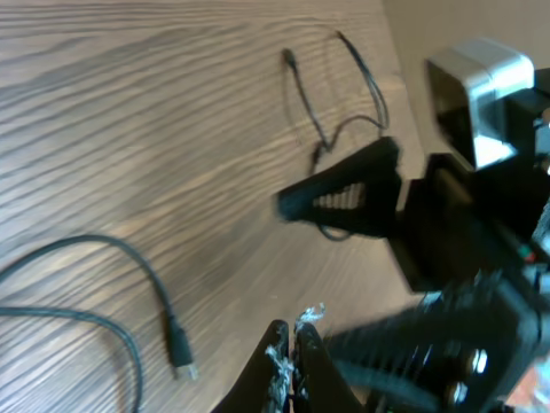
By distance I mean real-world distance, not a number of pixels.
pixel x=512, y=376 → pixel x=133, y=73 length: 29.3 cm
pixel x=172, y=130 → pixel x=453, y=318 length: 25.4 cm
pixel x=437, y=44 → pixel x=173, y=157 length: 67.2 cm
